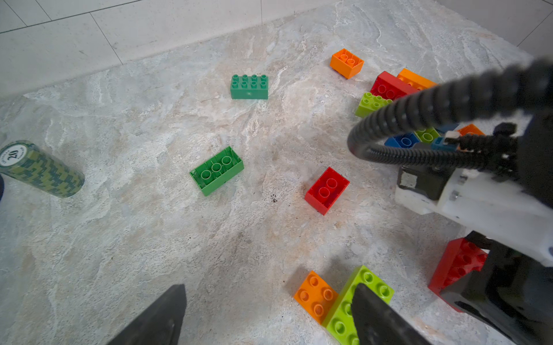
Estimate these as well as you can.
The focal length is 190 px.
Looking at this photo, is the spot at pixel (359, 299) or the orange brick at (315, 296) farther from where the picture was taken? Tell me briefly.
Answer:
The orange brick at (315, 296) is further away.
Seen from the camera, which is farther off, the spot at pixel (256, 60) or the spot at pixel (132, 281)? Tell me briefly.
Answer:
The spot at pixel (256, 60) is deeper.
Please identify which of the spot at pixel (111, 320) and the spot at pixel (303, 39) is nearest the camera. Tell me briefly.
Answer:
Going with the spot at pixel (111, 320).
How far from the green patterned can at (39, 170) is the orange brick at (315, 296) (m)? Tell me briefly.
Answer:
Estimated: 0.326 m.
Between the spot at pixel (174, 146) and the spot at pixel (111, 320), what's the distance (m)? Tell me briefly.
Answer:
approx 0.206 m
